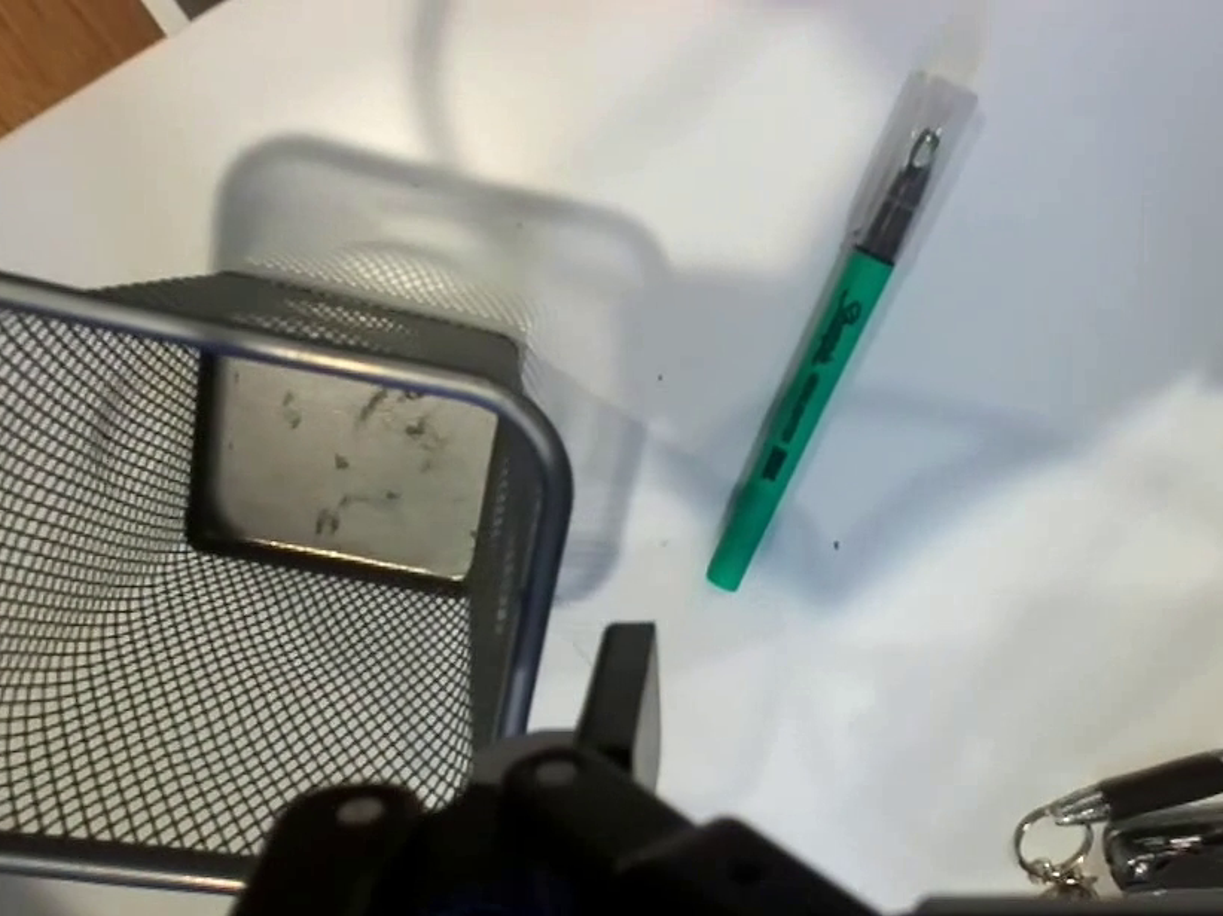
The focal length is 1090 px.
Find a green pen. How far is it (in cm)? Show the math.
Pixel: (848, 307)
Endpoints: (714, 585), (934, 128)
Apparent size = sqrt((934 - 714)^2 + (585 - 128)^2) = 507 px
Physical size ≈ 12.5 cm
Distance = focal length * physical size / apparent size = 1090 * 12.5 / 507 = 26.9 cm
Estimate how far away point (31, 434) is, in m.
0.187
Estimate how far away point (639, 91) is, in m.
0.248
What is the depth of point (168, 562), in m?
0.252
